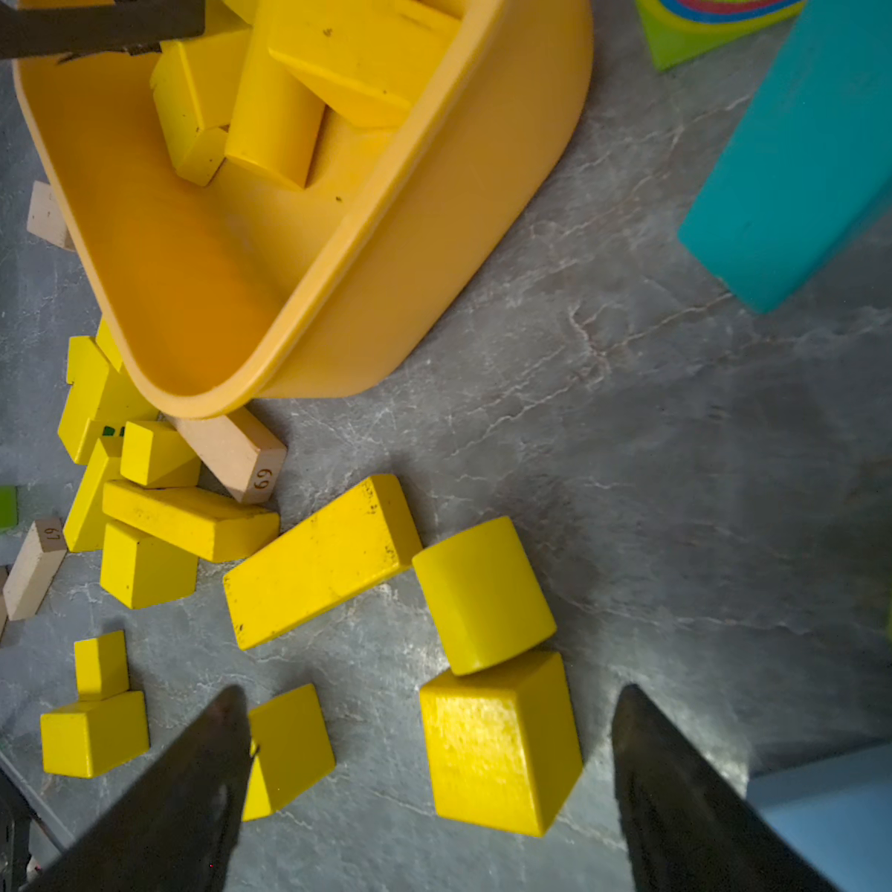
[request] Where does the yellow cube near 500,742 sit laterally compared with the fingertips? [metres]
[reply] 0.017 m to the right
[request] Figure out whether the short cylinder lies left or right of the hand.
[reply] Right
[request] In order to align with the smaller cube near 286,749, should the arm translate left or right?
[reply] Left
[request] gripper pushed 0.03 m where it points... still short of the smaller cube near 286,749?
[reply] Yep
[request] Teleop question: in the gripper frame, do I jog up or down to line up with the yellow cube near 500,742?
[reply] Down
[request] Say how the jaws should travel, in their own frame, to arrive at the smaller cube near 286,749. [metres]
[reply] 0.049 m to the left / 0.083 m down / 0.048 m forward
